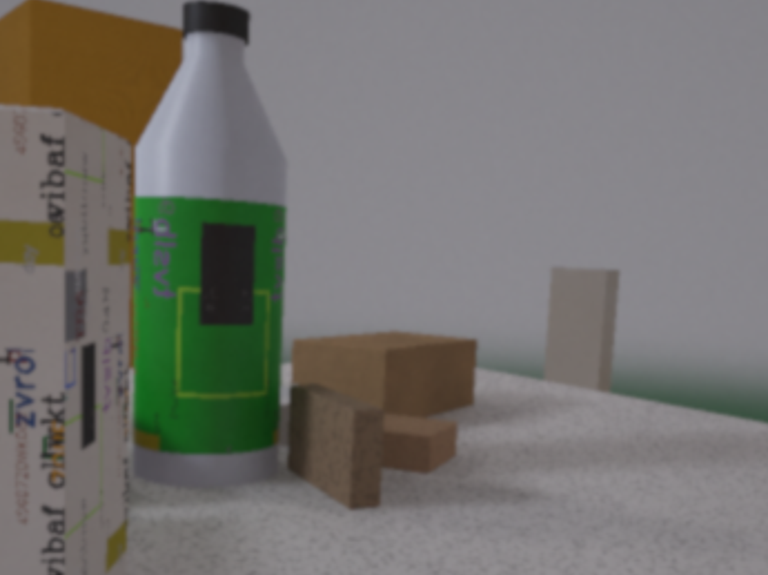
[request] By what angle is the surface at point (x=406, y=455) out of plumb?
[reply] 0°
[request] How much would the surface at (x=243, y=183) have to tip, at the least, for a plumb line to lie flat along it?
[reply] 0°
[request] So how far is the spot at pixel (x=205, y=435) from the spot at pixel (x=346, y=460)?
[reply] 0.068 m
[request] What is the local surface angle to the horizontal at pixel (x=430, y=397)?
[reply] 90°
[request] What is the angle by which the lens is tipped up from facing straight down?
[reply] 88°
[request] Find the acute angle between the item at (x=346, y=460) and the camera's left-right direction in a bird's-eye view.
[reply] 64°
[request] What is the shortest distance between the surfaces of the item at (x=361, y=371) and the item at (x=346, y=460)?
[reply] 0.115 m
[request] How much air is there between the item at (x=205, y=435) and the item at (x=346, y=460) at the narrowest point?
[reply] 0.004 m
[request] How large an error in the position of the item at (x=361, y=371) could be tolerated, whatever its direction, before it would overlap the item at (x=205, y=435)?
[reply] 0.113 m
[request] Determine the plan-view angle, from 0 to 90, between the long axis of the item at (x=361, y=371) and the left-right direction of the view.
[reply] 58°
